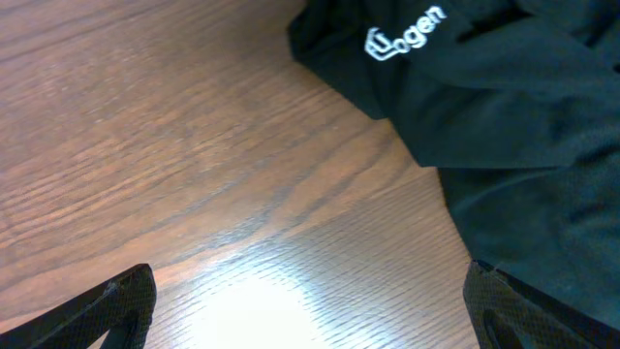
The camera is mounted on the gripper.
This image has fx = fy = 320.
For alignment with the white logo, the direction of travel is right.
Distance from the fingertips to the black garment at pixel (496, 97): 19 cm.
The white logo is at a depth of 20 cm.
